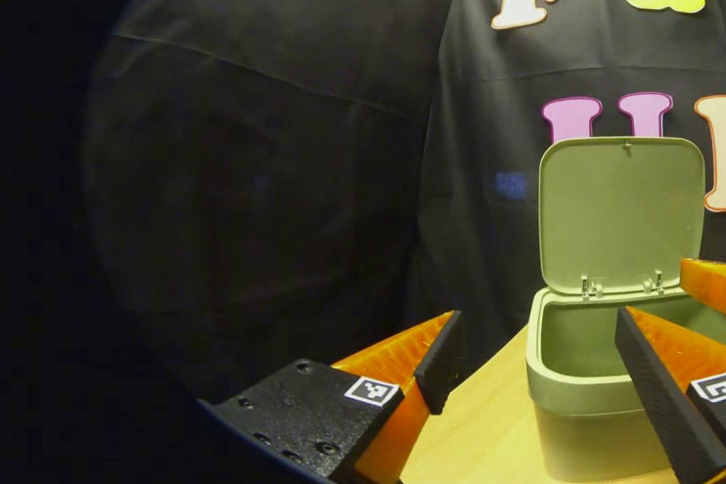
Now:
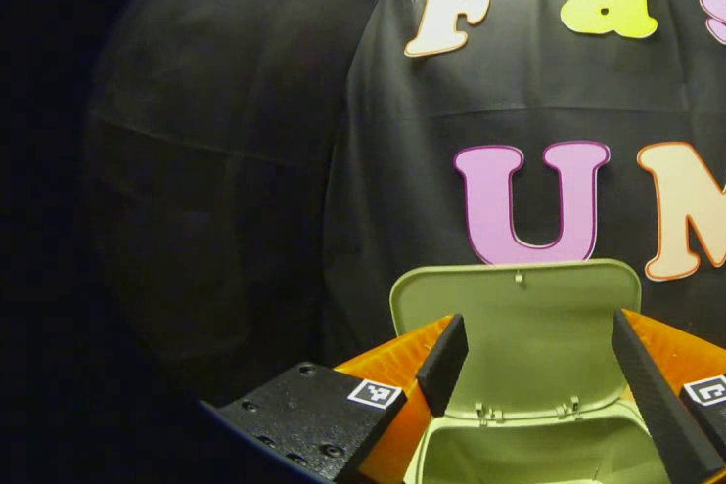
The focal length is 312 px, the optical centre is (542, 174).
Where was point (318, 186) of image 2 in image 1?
[418, 137]
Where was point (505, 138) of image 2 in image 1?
[585, 91]
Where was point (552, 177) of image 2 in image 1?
[626, 120]
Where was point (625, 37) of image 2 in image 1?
[679, 12]
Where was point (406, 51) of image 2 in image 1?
[492, 24]
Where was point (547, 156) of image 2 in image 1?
[621, 104]
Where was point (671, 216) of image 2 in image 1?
[724, 155]
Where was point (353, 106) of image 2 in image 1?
[447, 70]
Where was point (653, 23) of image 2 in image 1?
[701, 1]
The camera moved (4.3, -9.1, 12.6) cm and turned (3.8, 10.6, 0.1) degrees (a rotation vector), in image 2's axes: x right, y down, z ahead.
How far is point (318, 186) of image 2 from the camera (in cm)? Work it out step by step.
In image 1: (418, 137)
Lens distortion: too large to triangulate
Depth by eye ≈ 57.3 cm
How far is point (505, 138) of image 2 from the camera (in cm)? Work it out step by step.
In image 1: (585, 91)
Lens distortion: too large to triangulate
Depth by eye ≈ 61.0 cm
